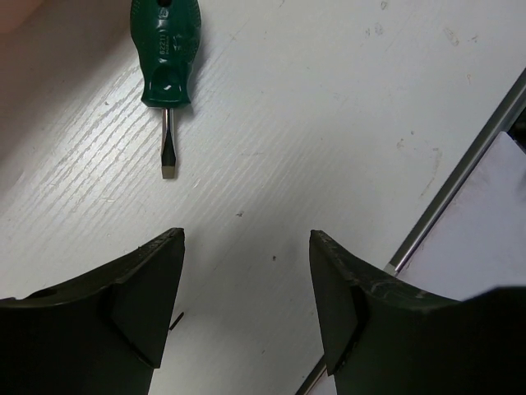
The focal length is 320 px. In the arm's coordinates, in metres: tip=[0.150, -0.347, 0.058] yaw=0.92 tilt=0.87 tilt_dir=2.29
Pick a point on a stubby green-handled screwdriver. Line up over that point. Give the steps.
Stubby green-handled screwdriver: at (165, 26)
Where the gripper would land: (232, 226)
Gap right in the picture ≈ -0.036 m
Gap up in the picture ≈ 0.097 m
Picture right, in the arm's axes = (cos(yaw), sin(yaw)) = (cos(0.92), sin(0.92)) = (0.606, 0.796)
Picture up, in the arm's axes = (-sin(yaw), cos(yaw)) = (-0.796, 0.606)
Move = gap right * picture right + gap up * picture up = -0.036 * (0.606, 0.796) + 0.097 * (-0.796, 0.606) = (-0.099, 0.030) m
Target = tip + move = (0.150, -0.347) + (-0.099, 0.030) = (0.051, -0.317) m
Distance to move = sqrt((-0.099)^2 + 0.030^2) = 0.103 m
Lined up before moving (within 0.02 m)? 0.103 >= 0.02, so no
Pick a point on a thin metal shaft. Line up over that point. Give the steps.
Thin metal shaft: at (168, 160)
Where the gripper would land: (232, 226)
Gap right in the picture ≈ -0.036 m
Gap up in the picture ≈ 0.037 m
Picture right, in the arm's axes = (cos(yaw), sin(yaw)) = (cos(0.92), sin(0.92)) = (0.606, 0.796)
Picture up, in the arm's axes = (-sin(yaw), cos(yaw)) = (-0.796, 0.606)
Move = gap right * picture right + gap up * picture up = -0.036 * (0.606, 0.796) + 0.037 * (-0.796, 0.606) = (-0.051, -0.006) m
Target = tip + move = (0.150, -0.347) + (-0.051, -0.006) = (0.099, -0.353) m
Distance to move = sqrt((-0.051)^2 + (-0.006)^2) = 0.051 m
Lined up before moving (within 0.02 m)? 0.051 >= 0.02, so no
